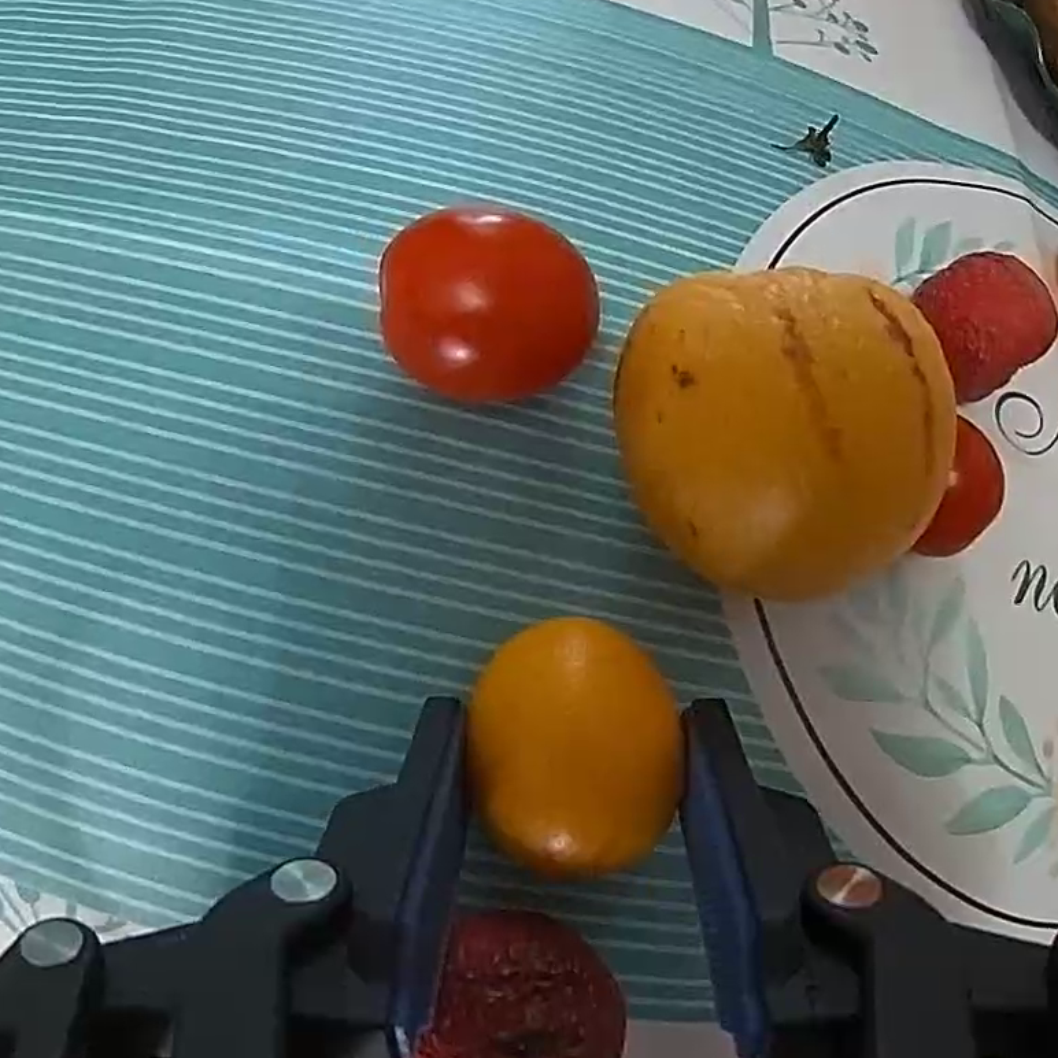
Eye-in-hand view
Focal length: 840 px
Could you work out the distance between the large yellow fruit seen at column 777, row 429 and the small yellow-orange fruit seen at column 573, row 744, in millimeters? 47 millimeters
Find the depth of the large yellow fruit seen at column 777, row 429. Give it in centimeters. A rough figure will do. 11 centimeters
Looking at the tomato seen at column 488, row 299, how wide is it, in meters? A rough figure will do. 0.04 meters
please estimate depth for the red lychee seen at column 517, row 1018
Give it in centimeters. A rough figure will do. 9 centimeters
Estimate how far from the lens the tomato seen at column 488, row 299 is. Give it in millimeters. 126 millimeters
